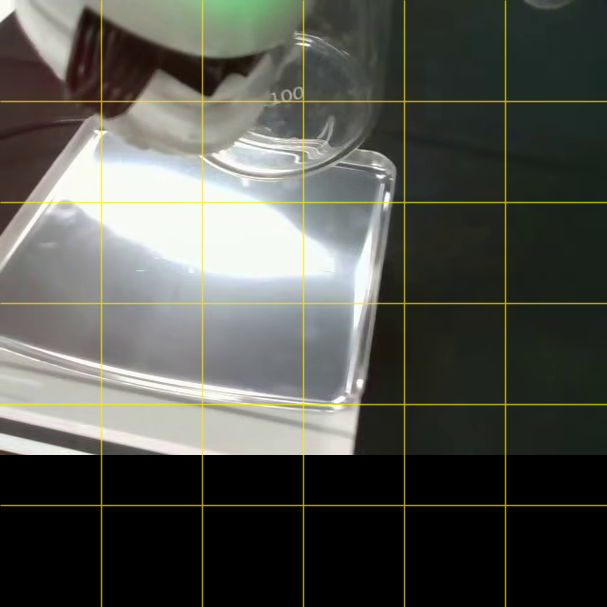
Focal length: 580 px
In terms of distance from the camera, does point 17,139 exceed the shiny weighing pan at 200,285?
Yes.
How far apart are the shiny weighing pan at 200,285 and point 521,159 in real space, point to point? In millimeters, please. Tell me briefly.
About 281 mm, straight-line.
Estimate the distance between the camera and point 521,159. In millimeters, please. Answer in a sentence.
Point 521,159 sits about 444 mm away.
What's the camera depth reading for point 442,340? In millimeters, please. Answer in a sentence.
That's 341 mm.
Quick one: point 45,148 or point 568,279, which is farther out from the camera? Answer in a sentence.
Point 45,148 is further away.
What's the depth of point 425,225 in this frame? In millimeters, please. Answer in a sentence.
Point 425,225 sits about 400 mm away.
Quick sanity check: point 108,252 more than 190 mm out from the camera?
Yes.
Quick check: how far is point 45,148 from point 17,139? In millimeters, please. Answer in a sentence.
I get 25 mm.
